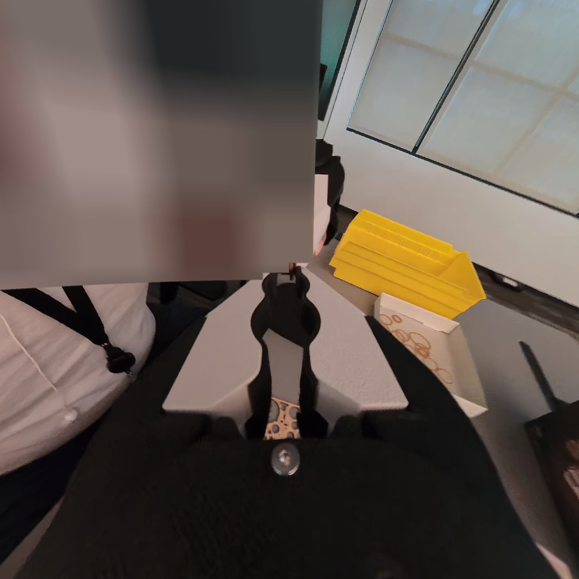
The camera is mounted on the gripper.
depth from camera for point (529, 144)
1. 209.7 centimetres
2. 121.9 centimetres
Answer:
1.
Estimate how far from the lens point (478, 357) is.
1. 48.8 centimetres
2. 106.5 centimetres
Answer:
1.
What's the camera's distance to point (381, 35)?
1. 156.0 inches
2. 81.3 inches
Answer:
2.
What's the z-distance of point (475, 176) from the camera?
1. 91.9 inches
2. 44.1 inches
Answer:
1.
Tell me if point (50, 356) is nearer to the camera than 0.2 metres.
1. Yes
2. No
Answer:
2.
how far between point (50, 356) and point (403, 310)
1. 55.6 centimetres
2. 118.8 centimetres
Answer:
1.
